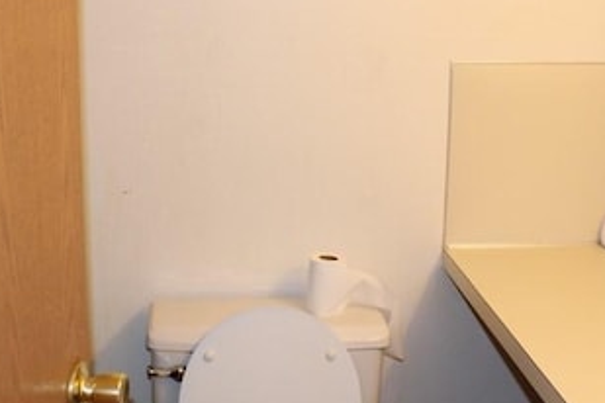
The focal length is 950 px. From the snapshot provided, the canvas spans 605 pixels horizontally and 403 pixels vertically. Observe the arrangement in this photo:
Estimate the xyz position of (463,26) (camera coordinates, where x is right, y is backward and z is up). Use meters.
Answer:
(0.33, -1.95, 0.36)

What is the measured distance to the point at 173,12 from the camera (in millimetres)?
1869

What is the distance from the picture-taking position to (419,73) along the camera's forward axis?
1.97 m

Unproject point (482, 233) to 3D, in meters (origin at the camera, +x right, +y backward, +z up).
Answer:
(0.39, -2.08, -0.07)

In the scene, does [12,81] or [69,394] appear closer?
[12,81]

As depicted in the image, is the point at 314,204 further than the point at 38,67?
Yes

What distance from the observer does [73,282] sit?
103 centimetres

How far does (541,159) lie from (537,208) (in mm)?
107

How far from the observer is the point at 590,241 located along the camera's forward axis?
6.93 feet

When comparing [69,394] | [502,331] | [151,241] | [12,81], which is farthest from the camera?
[151,241]

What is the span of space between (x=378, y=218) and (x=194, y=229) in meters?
0.39

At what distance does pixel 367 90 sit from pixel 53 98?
1.12 meters

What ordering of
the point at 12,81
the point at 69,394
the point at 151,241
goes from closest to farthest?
the point at 12,81 → the point at 69,394 → the point at 151,241

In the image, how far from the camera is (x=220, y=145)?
1.96 m

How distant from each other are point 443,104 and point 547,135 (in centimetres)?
23

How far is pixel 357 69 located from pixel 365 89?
0.04m

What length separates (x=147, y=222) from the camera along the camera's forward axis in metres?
1.98

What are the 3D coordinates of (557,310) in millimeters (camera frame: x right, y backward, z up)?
(453, -1740, -192)

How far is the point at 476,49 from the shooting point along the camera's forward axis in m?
1.97

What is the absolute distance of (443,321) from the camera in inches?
84.1

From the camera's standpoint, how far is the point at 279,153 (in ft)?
6.49

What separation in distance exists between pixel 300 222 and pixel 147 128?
381mm

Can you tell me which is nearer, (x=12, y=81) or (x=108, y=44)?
(x=12, y=81)
